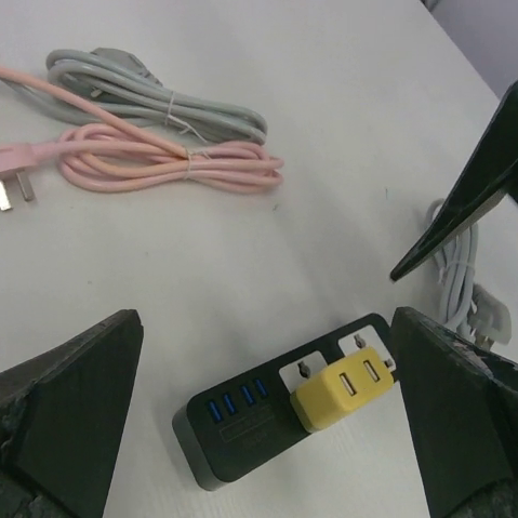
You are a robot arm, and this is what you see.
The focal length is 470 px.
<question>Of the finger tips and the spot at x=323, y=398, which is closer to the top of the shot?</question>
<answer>the finger tips</answer>
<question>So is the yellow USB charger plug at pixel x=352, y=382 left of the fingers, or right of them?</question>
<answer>right</answer>
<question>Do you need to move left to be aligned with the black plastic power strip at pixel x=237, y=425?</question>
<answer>yep</answer>
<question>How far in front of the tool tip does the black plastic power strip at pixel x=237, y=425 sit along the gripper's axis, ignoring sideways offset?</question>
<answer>1.0 cm</answer>
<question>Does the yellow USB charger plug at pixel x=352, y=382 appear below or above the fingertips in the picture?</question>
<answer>below</answer>
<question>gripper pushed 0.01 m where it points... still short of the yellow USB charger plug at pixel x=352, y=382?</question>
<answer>yep</answer>
